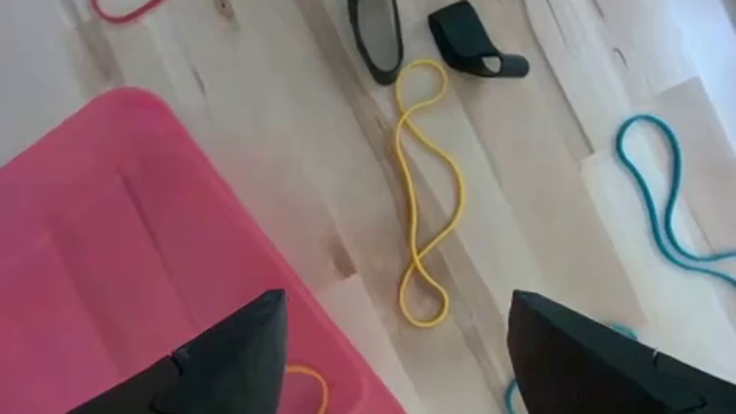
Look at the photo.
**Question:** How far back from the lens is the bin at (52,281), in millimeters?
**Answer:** 249 mm

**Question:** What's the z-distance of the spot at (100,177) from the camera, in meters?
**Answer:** 0.255 m

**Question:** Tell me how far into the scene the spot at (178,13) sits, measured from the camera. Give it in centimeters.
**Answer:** 26.4 cm

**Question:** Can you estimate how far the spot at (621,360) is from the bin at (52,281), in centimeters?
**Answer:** 26.3 cm

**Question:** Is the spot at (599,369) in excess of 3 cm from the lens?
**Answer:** yes

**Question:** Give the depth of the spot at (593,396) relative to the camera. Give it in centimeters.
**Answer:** 7.6 cm

